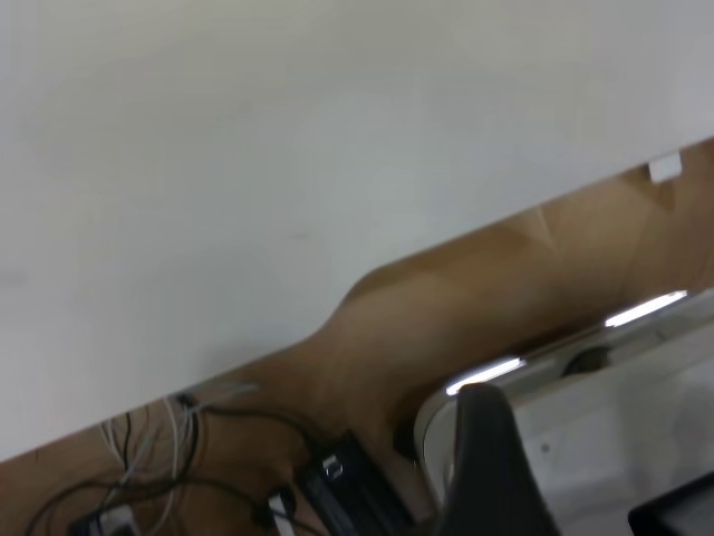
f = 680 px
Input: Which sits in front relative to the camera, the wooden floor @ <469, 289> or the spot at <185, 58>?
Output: The spot at <185, 58>.
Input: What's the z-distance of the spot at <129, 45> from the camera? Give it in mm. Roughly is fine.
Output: 434 millimeters.
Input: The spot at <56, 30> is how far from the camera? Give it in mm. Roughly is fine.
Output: 433 millimeters.
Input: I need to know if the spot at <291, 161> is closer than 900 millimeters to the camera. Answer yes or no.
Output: Yes.
